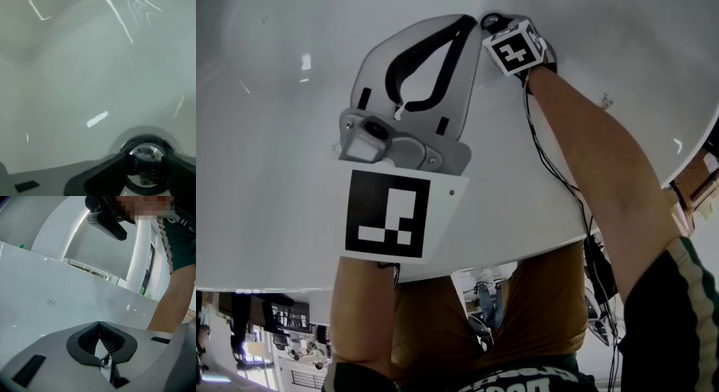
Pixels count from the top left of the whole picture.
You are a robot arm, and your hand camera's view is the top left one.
Operator: Give the range difference of the spot at 54,49 relative to the spot at 103,36.
[A] 0.12 meters
[B] 0.06 meters
Robot: B
Operator: Estimate the camera's range to the spot at 111,37.
[A] 0.11 meters
[B] 0.21 meters
Robot: B
Operator: In three-dimensional space, how far apart are the spot at 103,24 and the spot at 78,32?
[A] 0.07 meters
[B] 0.14 meters
Robot: A
Operator: Give me the range from the camera to the spot at 78,32.
[A] 0.16 meters
[B] 0.26 meters
Robot: B
Operator: Compute the depth of the spot at 103,24 in camera coordinates.
[A] 0.46 meters
[B] 0.23 meters
Robot: B
Operator: Tell me how far into the scene the spot at 73,35 sits, measured from the camera.
[A] 0.18 meters
[B] 0.12 meters
[C] 0.26 meters
Robot: C
Operator: how far is the spot at 73,35 from the spot at 54,49 in real life
[A] 0.03 meters
[B] 0.02 meters
[C] 0.06 meters
Robot: C
